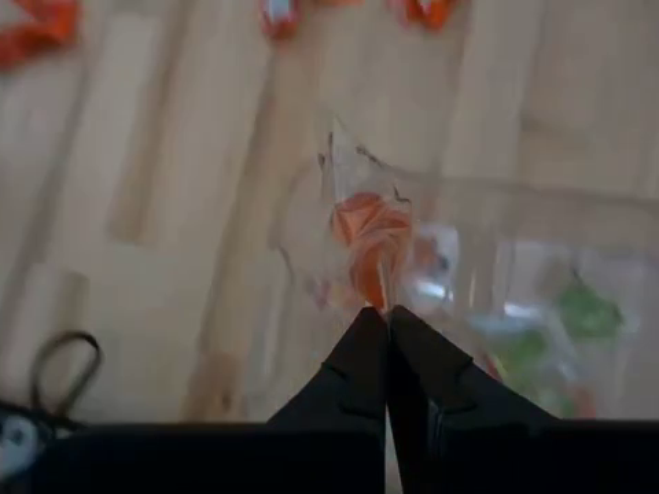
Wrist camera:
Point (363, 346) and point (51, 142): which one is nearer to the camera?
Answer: point (363, 346)
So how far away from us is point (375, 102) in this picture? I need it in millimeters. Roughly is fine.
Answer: ~318 mm
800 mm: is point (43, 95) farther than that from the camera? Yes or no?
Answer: no
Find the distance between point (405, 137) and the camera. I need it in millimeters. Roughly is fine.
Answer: ~312 mm
